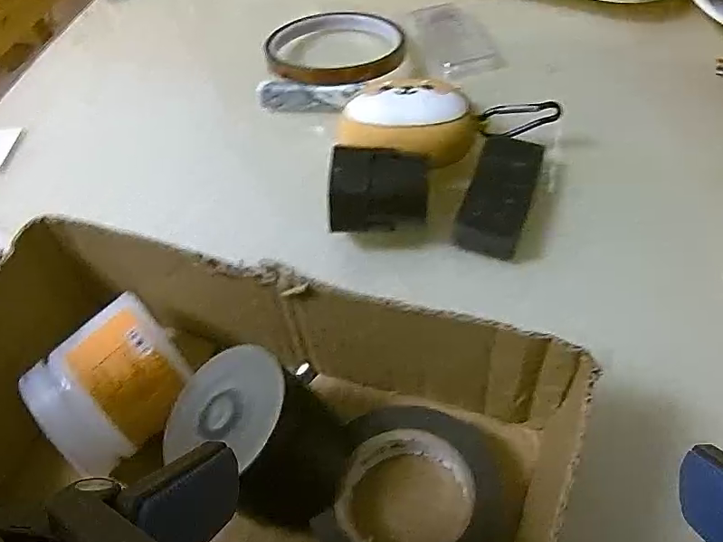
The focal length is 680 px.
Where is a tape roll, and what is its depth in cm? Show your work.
Position in the image: (396, 432)
Edge pixels: (344, 476), (500, 534)
Size in the image = √((500 − 344)² + (534 − 476)²) = 166 px
Actual size ≈ 6.3 cm
Depth = focal length × actual size / size in the image = 680 × 6.3 / 166 = 25.8 cm
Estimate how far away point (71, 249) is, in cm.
25.6
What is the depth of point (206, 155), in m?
0.366
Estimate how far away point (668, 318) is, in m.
0.311
